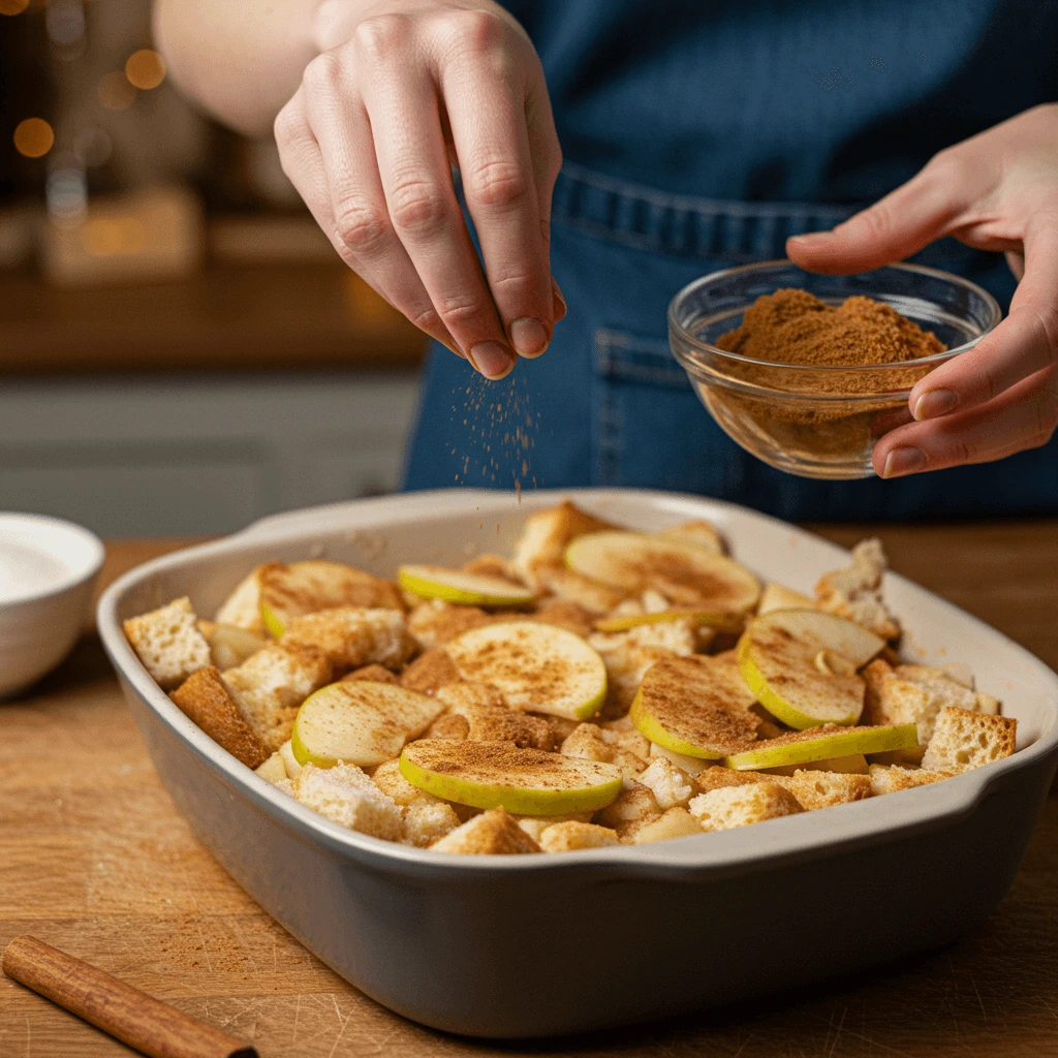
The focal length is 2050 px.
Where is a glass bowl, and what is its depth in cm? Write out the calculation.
Location: (814, 394)
Edge pixels: (691, 381), (999, 320)
Size in pixels = √((999 − 691)² + (381 − 320)²) = 314 px
Actual size ≈ 9.5 cm
Depth = focal length × actual size / size in pixels = 2050 × 9.5 / 314 = 62.0 cm
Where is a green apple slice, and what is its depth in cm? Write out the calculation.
Location: (510, 777)
Edge pixels: (400, 764), (620, 791)
Size in pixels = √((620 − 400)² + (791 − 764)²) = 222 px
Actual size ≈ 6.2 cm
Depth = focal length × actual size / size in pixels = 2050 × 6.2 / 222 = 57.3 cm
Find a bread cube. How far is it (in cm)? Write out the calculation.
Location: (353, 635)
Edge pixels: (285, 629), (413, 642)
Size in pixels = √((413 − 285)² + (642 − 629)²) = 129 px
Actual size ≈ 4.3 cm
Depth = focal length × actual size / size in pixels = 2050 × 4.3 / 129 = 68.3 cm
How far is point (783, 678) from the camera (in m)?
0.644
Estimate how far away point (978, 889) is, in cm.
57.2
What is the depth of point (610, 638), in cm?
69.9
